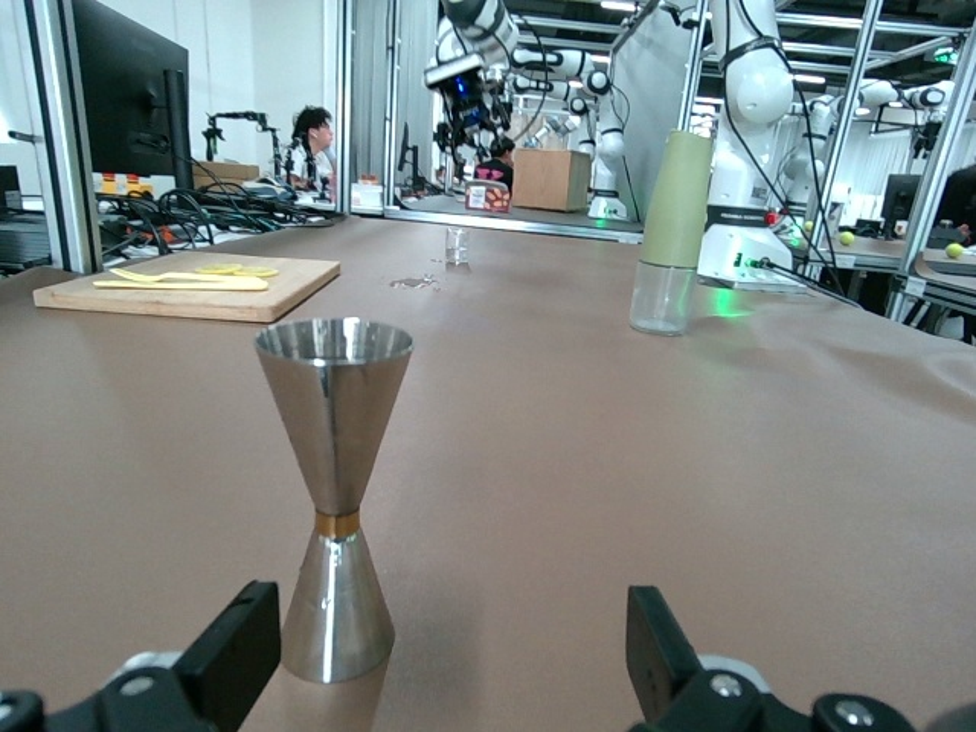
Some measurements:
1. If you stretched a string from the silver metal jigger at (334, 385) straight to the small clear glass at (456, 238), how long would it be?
Looks like 114.3 cm.
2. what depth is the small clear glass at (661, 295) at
I'd estimate 71.5 cm.
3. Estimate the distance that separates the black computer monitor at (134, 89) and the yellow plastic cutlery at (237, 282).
I get 90.1 cm.
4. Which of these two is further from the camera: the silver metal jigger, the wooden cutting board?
The wooden cutting board is further away.
